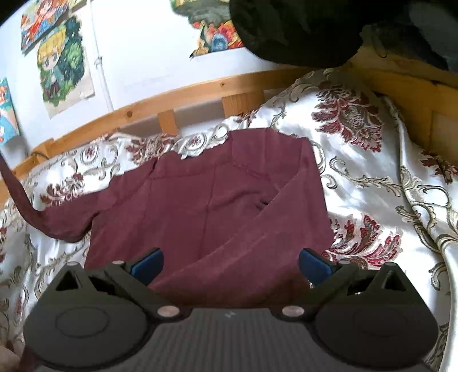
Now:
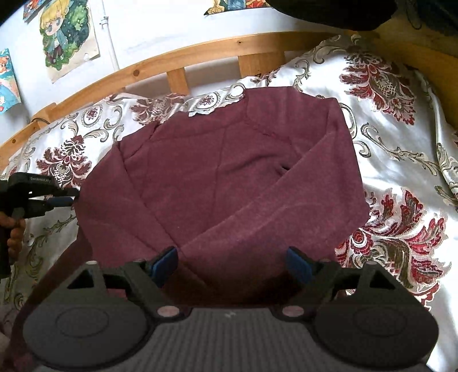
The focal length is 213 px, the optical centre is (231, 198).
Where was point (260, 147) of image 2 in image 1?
[243, 186]
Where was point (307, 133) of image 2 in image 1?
[282, 171]
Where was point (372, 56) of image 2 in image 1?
[342, 90]
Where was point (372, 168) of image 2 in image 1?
[338, 198]
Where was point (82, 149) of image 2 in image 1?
[82, 186]
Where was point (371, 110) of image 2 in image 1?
[340, 143]
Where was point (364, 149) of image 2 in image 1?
[331, 182]
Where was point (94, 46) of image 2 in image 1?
[89, 85]
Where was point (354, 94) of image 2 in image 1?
[324, 131]
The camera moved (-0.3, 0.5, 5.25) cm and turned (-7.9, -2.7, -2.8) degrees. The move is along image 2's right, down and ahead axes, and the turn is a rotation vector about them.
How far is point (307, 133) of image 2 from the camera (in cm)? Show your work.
Match in image 1: (282, 171)
Lens distortion: too large to triangulate
Estimated depth ≈ 27.8 cm
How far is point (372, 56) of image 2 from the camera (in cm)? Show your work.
Match in image 1: (342, 90)
Lens distortion: too large to triangulate
Estimated depth ≈ 27.0 cm
